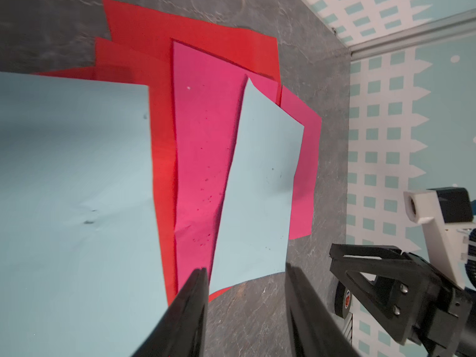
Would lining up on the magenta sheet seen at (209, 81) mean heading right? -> No
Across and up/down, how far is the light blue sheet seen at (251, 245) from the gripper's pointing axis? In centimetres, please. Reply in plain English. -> Aligning the claw with the light blue sheet seen at (251, 245) in the gripper's own frame takes 1.0 cm right and 11.2 cm down.
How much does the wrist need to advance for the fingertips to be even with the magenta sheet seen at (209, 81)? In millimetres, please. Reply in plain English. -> The approach-axis offset between the TCP and the magenta sheet seen at (209, 81) is 148 mm.
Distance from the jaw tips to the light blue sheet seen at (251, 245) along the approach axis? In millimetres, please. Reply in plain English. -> Along the gripper's pointing direction, the light blue sheet seen at (251, 245) lies ahead of the fingertips by 125 mm.
